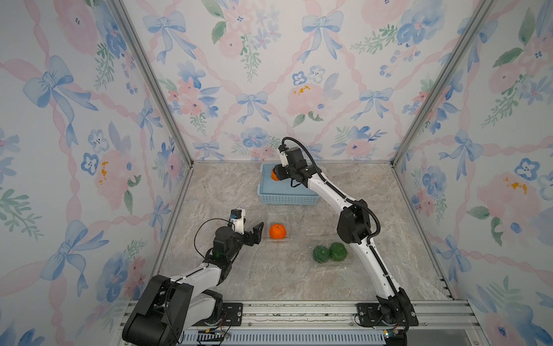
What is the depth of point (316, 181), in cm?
75.6
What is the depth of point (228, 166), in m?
1.211
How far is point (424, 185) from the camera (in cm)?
102.6
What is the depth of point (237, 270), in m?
0.857
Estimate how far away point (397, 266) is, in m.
0.870
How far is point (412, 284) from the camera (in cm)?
82.8
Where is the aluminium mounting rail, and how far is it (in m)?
(426, 327), 0.743 m
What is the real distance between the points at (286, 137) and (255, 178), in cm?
39.6
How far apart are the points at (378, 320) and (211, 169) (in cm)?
101.4
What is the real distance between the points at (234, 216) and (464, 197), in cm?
85.1
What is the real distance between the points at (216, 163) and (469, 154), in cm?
114.0
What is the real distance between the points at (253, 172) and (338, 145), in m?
0.494
